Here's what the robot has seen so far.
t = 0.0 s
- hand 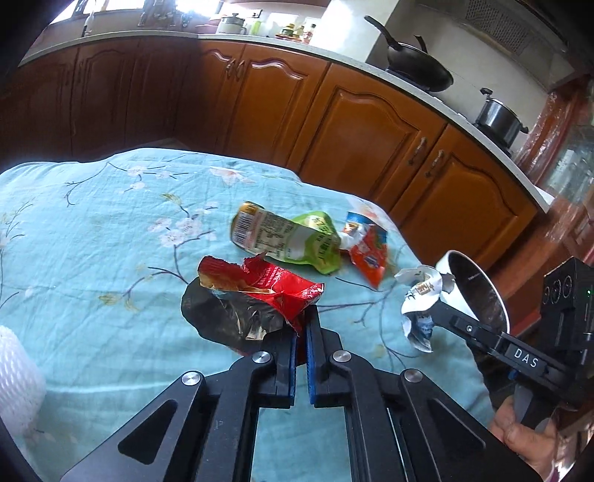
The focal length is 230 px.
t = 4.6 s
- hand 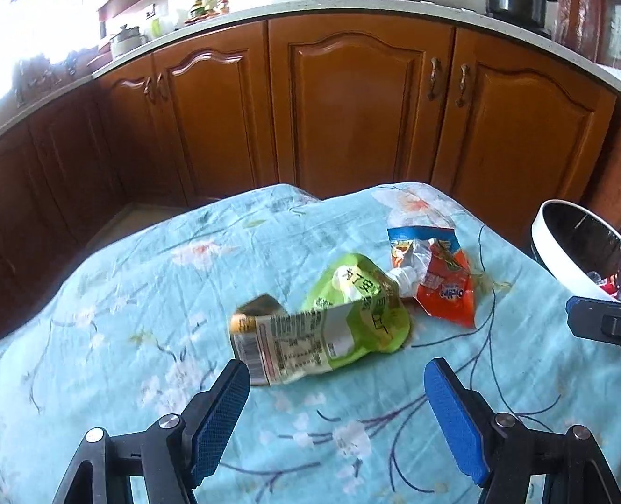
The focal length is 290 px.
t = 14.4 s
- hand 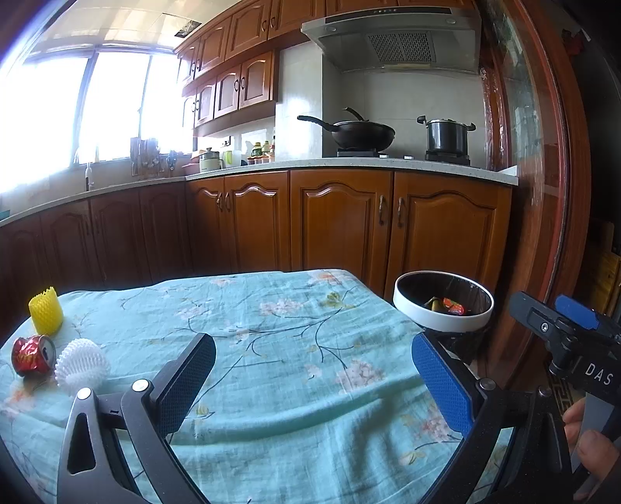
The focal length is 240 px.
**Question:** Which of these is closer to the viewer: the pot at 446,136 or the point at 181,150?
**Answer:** the pot at 446,136

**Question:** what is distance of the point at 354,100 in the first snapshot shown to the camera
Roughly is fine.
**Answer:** around 62 centimetres

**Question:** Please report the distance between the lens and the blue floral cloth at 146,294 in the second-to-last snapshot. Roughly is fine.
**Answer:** around 24 centimetres

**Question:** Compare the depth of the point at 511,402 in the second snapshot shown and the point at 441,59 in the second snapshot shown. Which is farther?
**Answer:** the point at 441,59 in the second snapshot shown

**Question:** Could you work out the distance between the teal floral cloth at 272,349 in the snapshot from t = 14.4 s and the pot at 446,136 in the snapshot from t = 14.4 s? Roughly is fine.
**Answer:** around 103 centimetres

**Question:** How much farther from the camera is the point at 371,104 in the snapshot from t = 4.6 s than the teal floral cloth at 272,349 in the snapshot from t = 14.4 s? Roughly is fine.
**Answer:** 33 centimetres

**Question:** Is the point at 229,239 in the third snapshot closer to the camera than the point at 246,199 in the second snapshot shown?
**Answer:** nope

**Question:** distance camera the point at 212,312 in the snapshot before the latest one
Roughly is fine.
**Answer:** around 22 centimetres

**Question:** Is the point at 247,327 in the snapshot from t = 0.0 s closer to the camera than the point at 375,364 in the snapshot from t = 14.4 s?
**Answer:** yep

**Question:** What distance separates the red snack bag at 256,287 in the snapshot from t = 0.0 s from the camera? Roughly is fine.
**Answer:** around 11 centimetres

